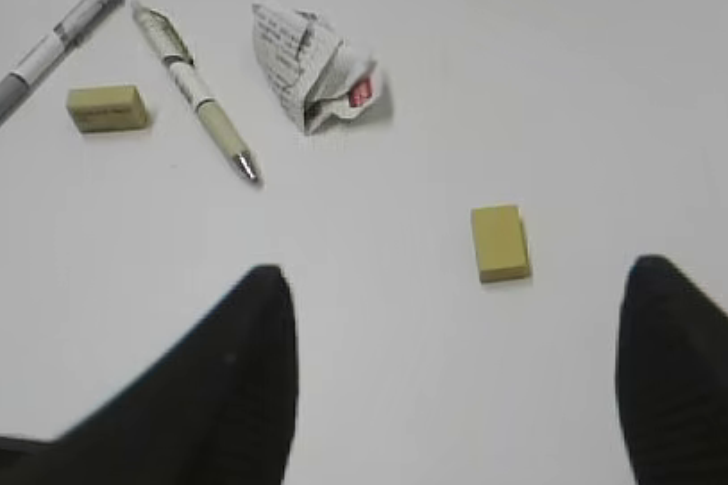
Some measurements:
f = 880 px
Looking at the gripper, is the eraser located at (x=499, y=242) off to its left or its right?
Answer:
Right
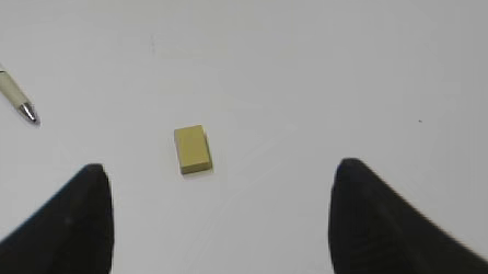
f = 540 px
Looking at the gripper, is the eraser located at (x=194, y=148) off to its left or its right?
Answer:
Left
